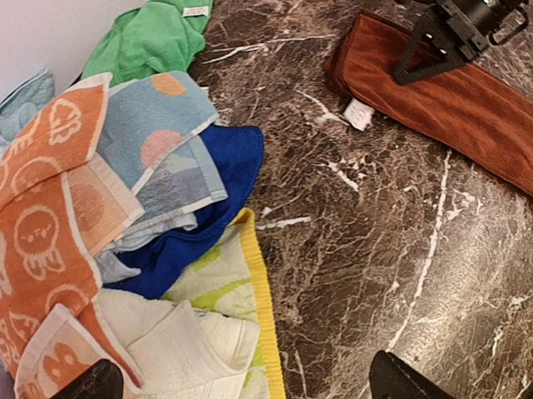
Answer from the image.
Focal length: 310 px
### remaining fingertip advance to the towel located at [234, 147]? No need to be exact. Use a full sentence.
Projected onto the approach axis, the distance from the fingertips to the towel located at [234, 147] comes to 9 in.

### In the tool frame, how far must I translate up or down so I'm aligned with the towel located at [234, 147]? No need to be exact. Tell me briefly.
Move the gripper 1 in up.

